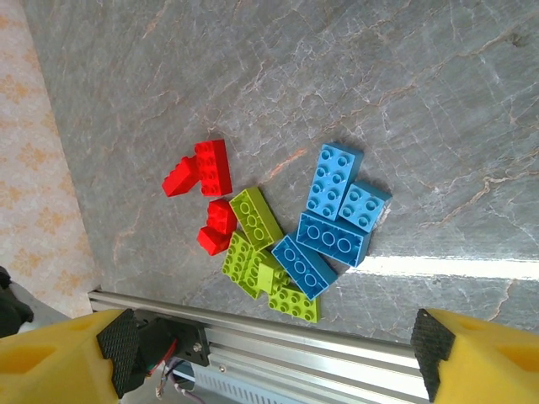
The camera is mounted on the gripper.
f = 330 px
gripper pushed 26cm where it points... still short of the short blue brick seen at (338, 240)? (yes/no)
no

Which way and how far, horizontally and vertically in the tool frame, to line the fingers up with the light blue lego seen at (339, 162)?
5.6cm to the right; 2.1cm down

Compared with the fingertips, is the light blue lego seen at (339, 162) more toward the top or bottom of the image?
top

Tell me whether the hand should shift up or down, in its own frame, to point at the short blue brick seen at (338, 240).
down

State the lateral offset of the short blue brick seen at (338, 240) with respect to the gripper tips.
5.8cm to the right

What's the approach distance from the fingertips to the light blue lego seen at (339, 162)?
19.5cm

